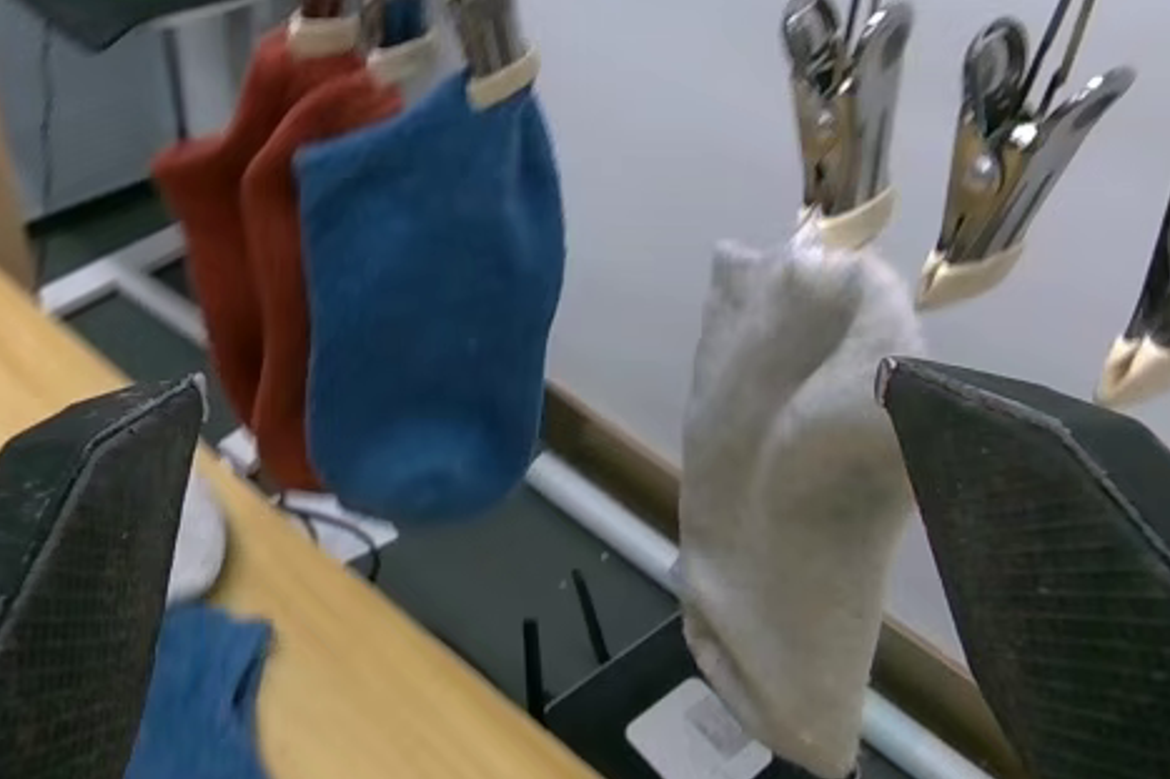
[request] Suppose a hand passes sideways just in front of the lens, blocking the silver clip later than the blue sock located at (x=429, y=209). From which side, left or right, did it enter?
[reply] Left
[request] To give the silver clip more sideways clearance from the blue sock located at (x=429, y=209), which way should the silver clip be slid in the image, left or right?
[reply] Right
